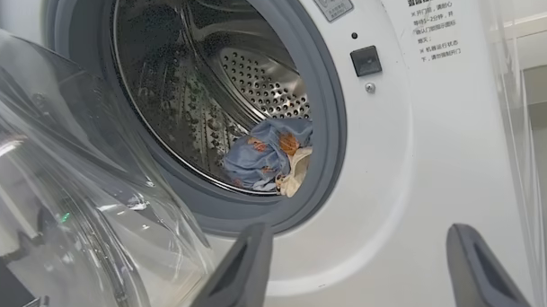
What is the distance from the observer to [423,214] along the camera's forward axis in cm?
36.3

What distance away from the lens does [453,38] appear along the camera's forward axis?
11.13 inches

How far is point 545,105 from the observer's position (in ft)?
3.07

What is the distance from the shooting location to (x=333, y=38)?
1.111 ft

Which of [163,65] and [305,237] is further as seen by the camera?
[163,65]

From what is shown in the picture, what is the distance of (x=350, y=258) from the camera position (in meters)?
0.44

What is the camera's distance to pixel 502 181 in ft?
1.03

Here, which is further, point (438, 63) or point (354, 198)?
point (354, 198)

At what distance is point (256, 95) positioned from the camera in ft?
2.55

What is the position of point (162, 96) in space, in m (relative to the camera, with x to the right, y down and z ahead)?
(-0.163, -0.085, 0.692)

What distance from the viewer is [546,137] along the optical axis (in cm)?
92.1

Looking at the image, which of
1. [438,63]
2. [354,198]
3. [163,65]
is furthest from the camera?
[163,65]

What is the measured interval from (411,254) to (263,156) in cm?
23.5

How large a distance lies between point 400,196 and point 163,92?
1.446 feet

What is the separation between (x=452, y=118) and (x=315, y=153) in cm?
13.1

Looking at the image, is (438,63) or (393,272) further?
(393,272)

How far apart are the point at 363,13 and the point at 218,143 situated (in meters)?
0.46

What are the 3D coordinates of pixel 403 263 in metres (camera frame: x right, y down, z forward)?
(0.122, 0.104, 0.399)

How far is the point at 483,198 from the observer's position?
32.9 centimetres

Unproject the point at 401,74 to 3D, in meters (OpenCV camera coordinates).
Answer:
(0.097, -0.060, 0.327)

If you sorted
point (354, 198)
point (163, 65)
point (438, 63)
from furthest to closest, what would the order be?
point (163, 65), point (354, 198), point (438, 63)

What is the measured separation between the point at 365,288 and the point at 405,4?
0.925ft

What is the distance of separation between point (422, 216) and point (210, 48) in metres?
0.51
